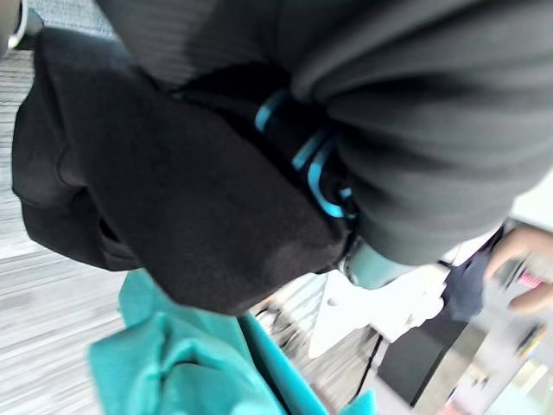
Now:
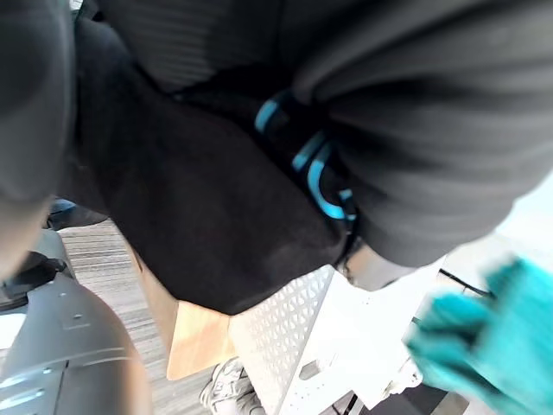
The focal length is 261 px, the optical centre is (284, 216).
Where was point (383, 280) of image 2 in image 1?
on the gripper
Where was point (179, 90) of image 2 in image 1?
on the gripper
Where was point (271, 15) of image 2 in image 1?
on the gripper
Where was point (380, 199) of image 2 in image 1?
on the gripper
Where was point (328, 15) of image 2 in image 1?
on the gripper
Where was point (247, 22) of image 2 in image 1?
on the gripper
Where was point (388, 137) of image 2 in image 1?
on the gripper
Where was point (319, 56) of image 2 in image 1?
on the gripper
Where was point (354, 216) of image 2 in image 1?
on the gripper
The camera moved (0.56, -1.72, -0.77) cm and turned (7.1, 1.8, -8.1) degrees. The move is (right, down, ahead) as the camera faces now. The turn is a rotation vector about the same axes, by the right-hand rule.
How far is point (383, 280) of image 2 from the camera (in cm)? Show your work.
Match in image 1: it moves with the camera, so can't triangulate
Estimated depth ≈ 9.8 cm
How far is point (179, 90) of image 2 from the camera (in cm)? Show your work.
Match in image 1: it moves with the camera, so can't triangulate
Estimated depth ≈ 6.6 cm
